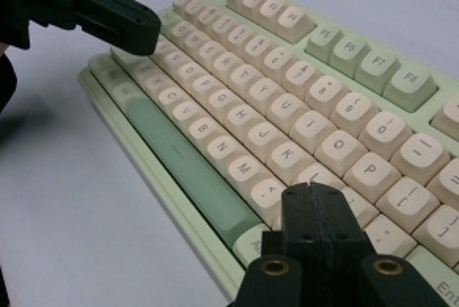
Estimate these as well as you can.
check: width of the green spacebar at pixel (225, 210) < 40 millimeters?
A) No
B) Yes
B

